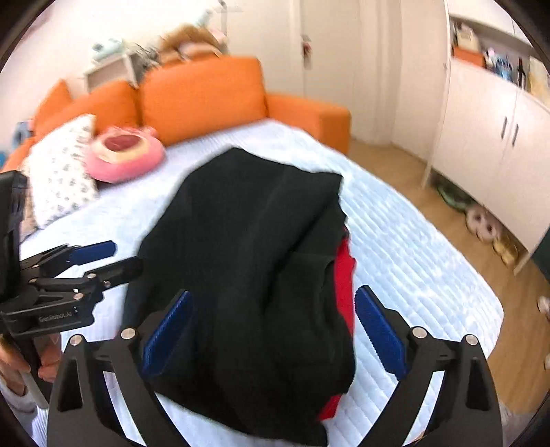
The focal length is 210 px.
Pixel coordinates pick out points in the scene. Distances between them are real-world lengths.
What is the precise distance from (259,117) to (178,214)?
83.4 cm

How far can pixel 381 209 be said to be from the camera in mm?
378

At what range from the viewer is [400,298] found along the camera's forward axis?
24.3 cm

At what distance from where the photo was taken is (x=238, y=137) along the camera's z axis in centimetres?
80.9

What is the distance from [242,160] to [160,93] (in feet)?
2.73

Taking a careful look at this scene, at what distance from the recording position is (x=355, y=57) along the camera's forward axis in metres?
1.34

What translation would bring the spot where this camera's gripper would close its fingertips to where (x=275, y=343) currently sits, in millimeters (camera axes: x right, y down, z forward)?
(0, 50, 13)

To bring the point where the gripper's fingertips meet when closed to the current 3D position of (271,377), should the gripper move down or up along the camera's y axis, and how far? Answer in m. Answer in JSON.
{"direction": "down", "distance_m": 0.070}

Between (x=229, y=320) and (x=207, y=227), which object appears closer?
(x=229, y=320)

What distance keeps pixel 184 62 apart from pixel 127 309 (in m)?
1.07

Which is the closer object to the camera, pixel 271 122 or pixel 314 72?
pixel 271 122

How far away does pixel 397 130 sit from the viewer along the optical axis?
5.656 ft

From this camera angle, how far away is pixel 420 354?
47mm

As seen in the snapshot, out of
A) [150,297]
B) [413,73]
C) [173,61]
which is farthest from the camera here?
[413,73]

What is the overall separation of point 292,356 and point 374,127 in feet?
6.95

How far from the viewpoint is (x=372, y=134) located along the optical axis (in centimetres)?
177.5

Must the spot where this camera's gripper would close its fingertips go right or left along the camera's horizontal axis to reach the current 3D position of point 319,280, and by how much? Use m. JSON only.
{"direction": "right", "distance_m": 0.036}

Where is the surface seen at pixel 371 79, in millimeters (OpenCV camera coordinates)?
(877, -1343, 1411)

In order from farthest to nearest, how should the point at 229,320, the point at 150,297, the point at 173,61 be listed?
1. the point at 173,61
2. the point at 150,297
3. the point at 229,320

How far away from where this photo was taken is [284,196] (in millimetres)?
198

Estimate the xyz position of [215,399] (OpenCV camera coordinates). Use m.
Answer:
(-0.048, 0.137, 0.124)

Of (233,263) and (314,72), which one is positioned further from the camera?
(314,72)

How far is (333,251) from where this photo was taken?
184mm

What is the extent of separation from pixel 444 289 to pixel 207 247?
336 millimetres

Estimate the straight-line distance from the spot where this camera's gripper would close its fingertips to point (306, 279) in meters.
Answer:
0.05

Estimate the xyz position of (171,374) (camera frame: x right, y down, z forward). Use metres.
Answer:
(-0.088, 0.124, 0.133)

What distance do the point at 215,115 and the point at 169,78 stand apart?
300 mm
